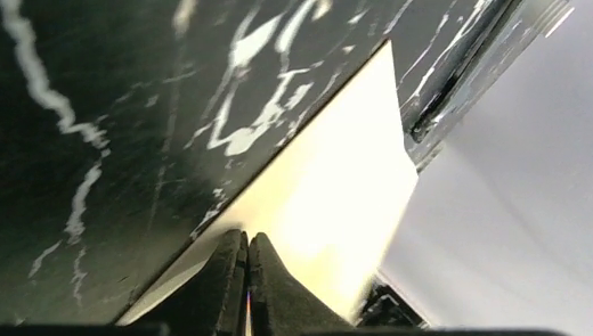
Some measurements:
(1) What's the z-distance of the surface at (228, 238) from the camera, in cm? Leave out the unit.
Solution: 12.6
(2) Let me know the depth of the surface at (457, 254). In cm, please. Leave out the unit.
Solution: 78.0
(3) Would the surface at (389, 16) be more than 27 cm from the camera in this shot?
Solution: no
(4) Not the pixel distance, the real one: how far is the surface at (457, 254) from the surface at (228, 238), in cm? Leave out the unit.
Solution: 71.4
